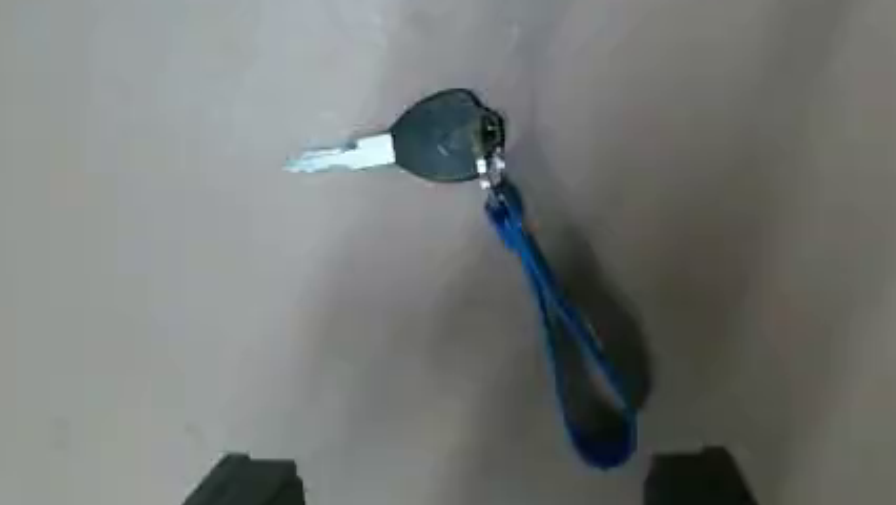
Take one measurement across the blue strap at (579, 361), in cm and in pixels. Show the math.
Actual span ≈ 9.8 cm
Opposite edges: (517, 189), (618, 466)
Span in pixels = √((618 − 517)² + (466 − 189)²) = 295 px
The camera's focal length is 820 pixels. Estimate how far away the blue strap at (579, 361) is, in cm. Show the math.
Depth = focal length × actual span / span in pixels = 820 × 9.8 / 295 = 27.2 cm
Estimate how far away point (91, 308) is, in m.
0.25
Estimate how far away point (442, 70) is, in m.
0.25
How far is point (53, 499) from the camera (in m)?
0.26
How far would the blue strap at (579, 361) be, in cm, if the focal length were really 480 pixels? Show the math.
Depth = focal length × actual span / span in pixels = 480 × 9.8 / 295 = 15.9 cm
